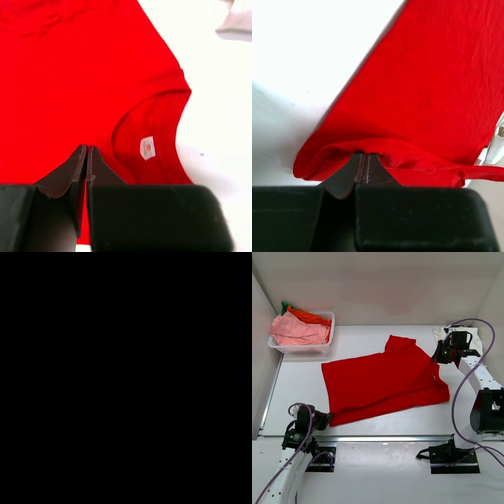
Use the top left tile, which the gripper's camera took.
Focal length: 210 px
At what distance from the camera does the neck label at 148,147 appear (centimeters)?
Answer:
26.8 centimeters
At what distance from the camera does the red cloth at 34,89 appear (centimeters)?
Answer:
32.0 centimeters
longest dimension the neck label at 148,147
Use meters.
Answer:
0.028 meters
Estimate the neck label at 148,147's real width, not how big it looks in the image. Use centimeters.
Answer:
2.0 centimeters
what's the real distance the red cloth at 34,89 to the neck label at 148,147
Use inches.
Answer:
7.6 inches
